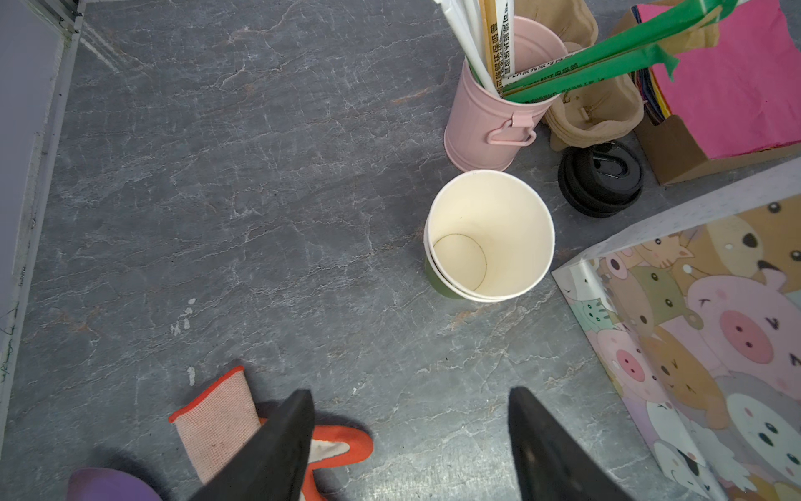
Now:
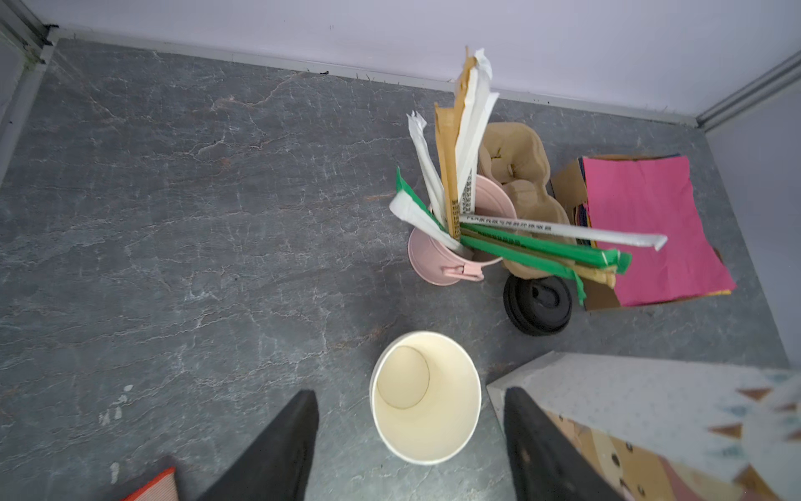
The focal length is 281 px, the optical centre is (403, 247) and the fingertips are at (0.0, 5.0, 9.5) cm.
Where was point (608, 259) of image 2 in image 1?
[708, 4]
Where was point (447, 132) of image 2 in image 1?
out of view
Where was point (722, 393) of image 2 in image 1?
out of view
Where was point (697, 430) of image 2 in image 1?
out of view
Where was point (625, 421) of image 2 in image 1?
[757, 199]
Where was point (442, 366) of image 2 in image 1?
[501, 235]
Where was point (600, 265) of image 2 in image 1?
[696, 19]
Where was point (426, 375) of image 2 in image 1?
[483, 259]
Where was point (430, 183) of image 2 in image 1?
[461, 21]
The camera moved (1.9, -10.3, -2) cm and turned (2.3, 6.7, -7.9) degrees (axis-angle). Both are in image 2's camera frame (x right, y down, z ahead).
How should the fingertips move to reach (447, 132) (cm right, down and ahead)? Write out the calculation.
Match in image 1: out of view, so can't triangulate
Depth by eye ≈ 22.4 cm
Right of the camera ≈ 3.4 cm
Down from the camera ≈ -8.6 cm
From the fingertips = (right, down, depth) - fingertips = (3.4, -8.6, 22.4) - (0.0, 5.0, 9.5) = (3.4, -13.6, 12.9) cm
Between the fingers? no
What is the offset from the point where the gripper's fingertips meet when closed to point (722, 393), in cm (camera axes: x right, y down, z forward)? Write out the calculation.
Match in image 1: out of view, so can't triangulate
Depth by eye ≈ 18.0 cm
Right of the camera ≈ 20.5 cm
Down from the camera ≈ 8.8 cm
From the fingertips = (right, down, depth) - fingertips = (20.5, 8.8, 18.0) - (0.0, 5.0, 9.5) = (20.5, 3.8, 8.5) cm
Between the fingers? no
